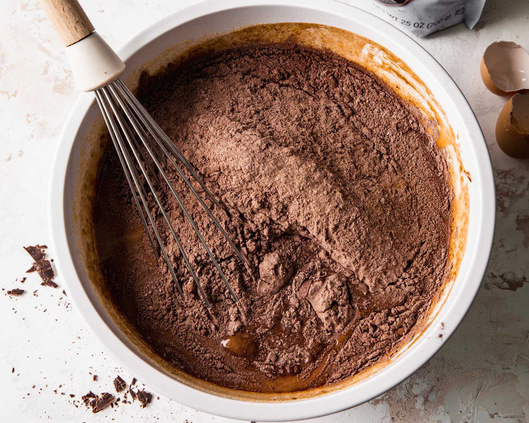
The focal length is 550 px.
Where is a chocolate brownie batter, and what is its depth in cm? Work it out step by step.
Position in the image: (285, 215)
Endpoints: (232, 385), (333, 54)
Size in pixels = sqrt((333 - 232)^2 + (385 - 54)^2) = 346 px
Real size: about 22.5 cm
Distance from the camera = focal length * real size / size in pixels = 550 * 22.5 / 346 = 35.8 cm
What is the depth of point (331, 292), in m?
0.346
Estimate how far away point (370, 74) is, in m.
0.383
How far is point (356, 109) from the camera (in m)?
0.372
